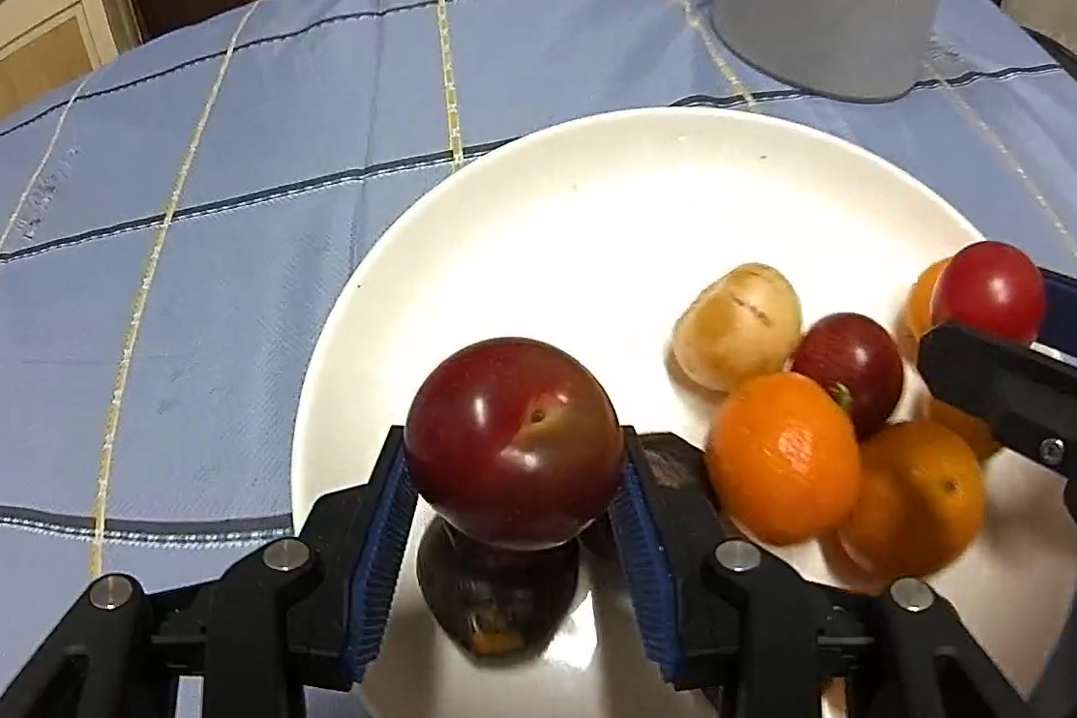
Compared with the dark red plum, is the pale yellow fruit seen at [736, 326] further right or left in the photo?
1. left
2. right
2
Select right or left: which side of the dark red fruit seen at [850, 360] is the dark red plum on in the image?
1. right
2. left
2
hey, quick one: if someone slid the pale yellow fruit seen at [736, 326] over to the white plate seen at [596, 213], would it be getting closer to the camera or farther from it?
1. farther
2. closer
1
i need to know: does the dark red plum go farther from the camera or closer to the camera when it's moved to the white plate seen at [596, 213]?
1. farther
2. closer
1
